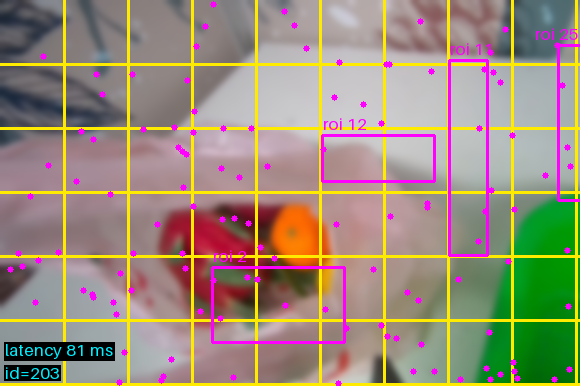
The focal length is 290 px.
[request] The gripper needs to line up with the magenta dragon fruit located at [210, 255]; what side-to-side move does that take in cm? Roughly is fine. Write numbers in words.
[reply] Left: eleven centimetres.
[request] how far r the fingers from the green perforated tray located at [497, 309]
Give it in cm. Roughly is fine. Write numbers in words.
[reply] Fourteen centimetres.
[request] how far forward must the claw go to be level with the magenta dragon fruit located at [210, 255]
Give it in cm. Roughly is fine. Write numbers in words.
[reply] Seventeen centimetres.
